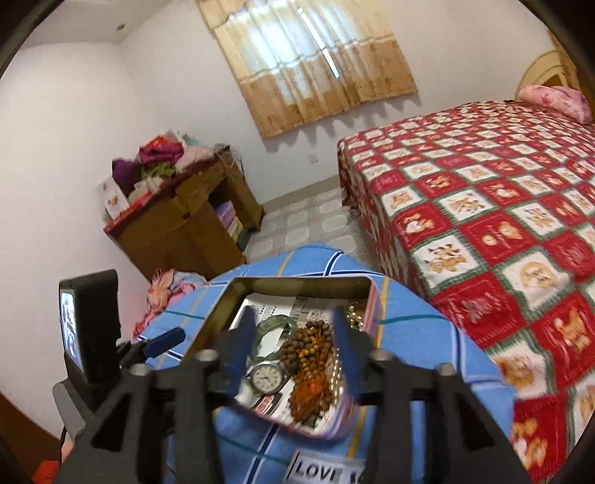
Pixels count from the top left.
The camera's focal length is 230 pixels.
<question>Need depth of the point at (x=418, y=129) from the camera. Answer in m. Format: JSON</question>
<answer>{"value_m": 0.745}</answer>
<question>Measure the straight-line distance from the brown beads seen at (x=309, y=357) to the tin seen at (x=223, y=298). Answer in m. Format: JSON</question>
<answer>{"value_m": 0.155}</answer>
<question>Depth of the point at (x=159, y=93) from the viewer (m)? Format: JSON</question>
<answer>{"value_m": 1.527}</answer>
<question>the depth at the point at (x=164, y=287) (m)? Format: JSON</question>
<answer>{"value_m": 1.120}</answer>
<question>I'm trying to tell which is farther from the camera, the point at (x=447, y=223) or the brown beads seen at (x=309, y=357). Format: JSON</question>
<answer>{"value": "point at (x=447, y=223)"}</answer>
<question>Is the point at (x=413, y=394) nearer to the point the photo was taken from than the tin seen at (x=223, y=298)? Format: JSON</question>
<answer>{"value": true}</answer>
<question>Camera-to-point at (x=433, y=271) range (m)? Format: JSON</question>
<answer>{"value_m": 0.252}</answer>
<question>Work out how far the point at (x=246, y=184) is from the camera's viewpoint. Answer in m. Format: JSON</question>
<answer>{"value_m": 2.064}</answer>
